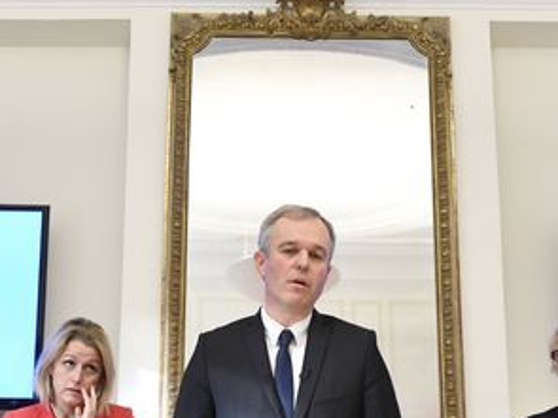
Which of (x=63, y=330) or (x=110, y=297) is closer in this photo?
(x=63, y=330)

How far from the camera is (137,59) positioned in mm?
3972

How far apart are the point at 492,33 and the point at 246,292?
1.57m

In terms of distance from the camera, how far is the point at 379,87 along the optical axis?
3.95 meters

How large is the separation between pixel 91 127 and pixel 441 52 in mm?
1555

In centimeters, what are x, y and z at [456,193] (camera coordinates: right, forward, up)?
(72, 381, 6)

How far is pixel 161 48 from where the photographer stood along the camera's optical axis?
3979mm

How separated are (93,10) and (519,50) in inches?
74.1

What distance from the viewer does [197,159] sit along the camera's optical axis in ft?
12.6

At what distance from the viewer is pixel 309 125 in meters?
3.92

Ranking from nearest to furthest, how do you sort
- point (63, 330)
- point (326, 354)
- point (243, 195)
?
point (326, 354) → point (63, 330) → point (243, 195)

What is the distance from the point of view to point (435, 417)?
11.7 feet

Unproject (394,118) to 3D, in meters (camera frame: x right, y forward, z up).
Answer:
(0.48, 3.92, 0.38)

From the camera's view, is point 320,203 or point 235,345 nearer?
point 235,345

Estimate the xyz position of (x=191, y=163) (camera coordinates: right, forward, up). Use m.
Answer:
(-0.35, 3.83, 0.18)

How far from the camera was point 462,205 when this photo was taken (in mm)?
3816

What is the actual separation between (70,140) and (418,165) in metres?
1.53

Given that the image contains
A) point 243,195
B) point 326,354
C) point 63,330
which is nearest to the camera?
point 326,354

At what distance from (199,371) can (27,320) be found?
201 cm

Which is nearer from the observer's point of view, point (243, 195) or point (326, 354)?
point (326, 354)

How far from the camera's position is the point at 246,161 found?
3.87 metres

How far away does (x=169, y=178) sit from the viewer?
3794 mm

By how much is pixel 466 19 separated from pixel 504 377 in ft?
4.96
